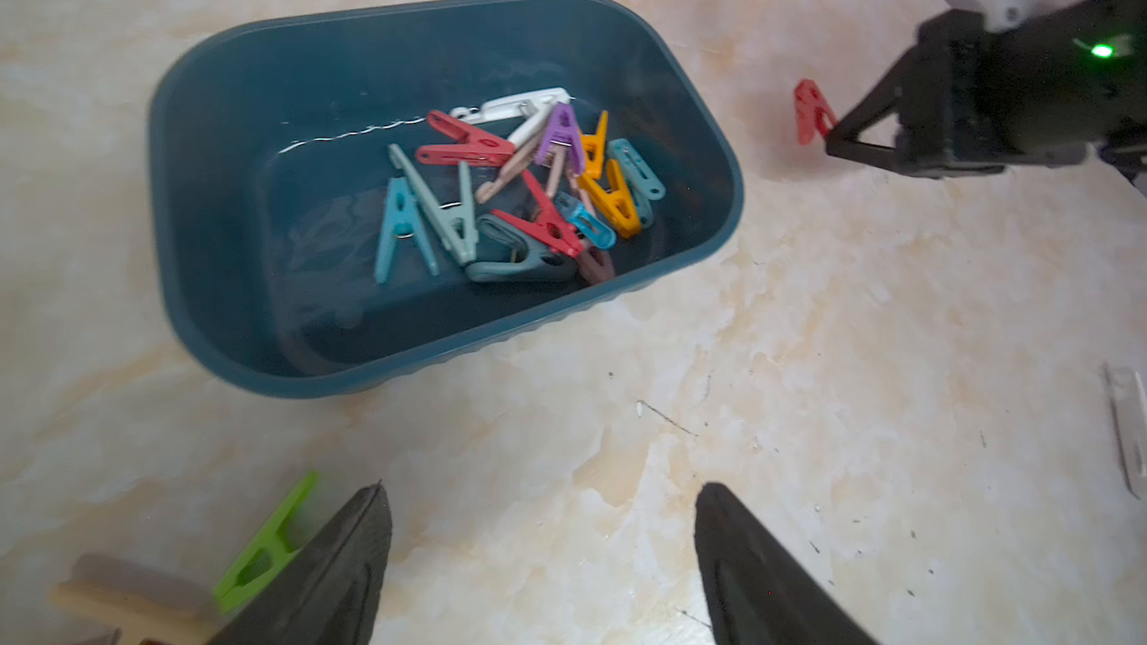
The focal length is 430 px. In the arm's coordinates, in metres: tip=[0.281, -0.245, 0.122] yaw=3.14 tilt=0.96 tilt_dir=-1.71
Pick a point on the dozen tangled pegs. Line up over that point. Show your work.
Dozen tangled pegs: pixel (539, 198)
Where the gripper would land: (488, 513)
Gap right in the image ≈ 0.019 m
Gap up in the image ≈ 0.139 m
Image right, in the arm's axes = (cos(yaw), sin(yaw)) = (cos(3.14), sin(3.14)) = (-1.000, 0.002)
Image up, in the arm's axes = (-sin(yaw), cos(yaw)) = (-0.002, -1.000)
Move = gap right · image right + gap up · image up = 0.019 · (-1.000, 0.002) + 0.139 · (-0.002, -1.000) = (-0.019, -0.139) m
Target = tip + move = (0.281, -0.245) + (-0.019, -0.139) = (0.262, -0.384) m
Length of the move = √((-0.019)² + (-0.139)²) = 0.140 m
Lined up before moving (within 0.02 m)? 0.140 ≥ 0.02, so no
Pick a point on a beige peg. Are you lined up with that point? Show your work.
Beige peg: pixel (127, 611)
Where the gripper would land: (488, 513)
Gap right in the image ≈ -0.126 m
Gap up in the image ≈ -0.027 m
Image right, in the arm's axes = (cos(yaw), sin(yaw)) = (cos(3.14), sin(3.14)) = (-1.000, 0.002)
Image up, in the arm's axes = (-sin(yaw), cos(yaw)) = (-0.002, -1.000)
Move = gap right · image right + gap up · image up = -0.126 · (-1.000, 0.002) + (-0.027) · (-0.002, -1.000) = (0.126, 0.027) m
Target = tip + move = (0.281, -0.245) + (0.126, 0.027) = (0.407, -0.218) m
Length of the move = √(0.126² + 0.027²) = 0.129 m
Lined up (within 0.02 m)? 0.129 ≥ 0.02, so no
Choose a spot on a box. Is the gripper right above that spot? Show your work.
Box: pixel (181, 179)
Where the gripper would land: (488, 513)
Gap right in the image ≈ -0.131 m
Gap up in the image ≈ 0.110 m
Image right, in the arm's axes = (cos(yaw), sin(yaw)) = (cos(3.14), sin(3.14)) = (-1.000, 0.002)
Image up, in the arm's axes = (-sin(yaw), cos(yaw)) = (-0.002, -1.000)
Move = gap right · image right + gap up · image up = -0.131 · (-1.000, 0.002) + 0.110 · (-0.002, -1.000) = (0.131, -0.110) m
Target = tip + move = (0.281, -0.245) + (0.131, -0.110) = (0.412, -0.355) m
Length of the move = √(0.131² + (-0.110)²) = 0.171 m
Lined up (within 0.02 m)? 0.171 ≥ 0.02, so no
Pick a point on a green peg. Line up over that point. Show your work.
Green peg: pixel (267, 543)
Where the gripper would land: (488, 513)
Gap right in the image ≈ -0.086 m
Gap up in the image ≈ -0.009 m
Image right, in the arm's axes = (cos(yaw), sin(yaw)) = (cos(3.14), sin(3.14)) = (-1.000, 0.002)
Image up, in the arm's axes = (-sin(yaw), cos(yaw)) = (-0.002, -1.000)
Move = gap right · image right + gap up · image up = -0.086 · (-1.000, 0.002) + (-0.009) · (-0.002, -1.000) = (0.086, 0.009) m
Target = tip + move = (0.281, -0.245) + (0.086, 0.009) = (0.367, -0.236) m
Length of the move = √(0.086² + 0.009²) = 0.086 m
Lined up before moving (within 0.02 m)? 0.086 ≥ 0.02, so no
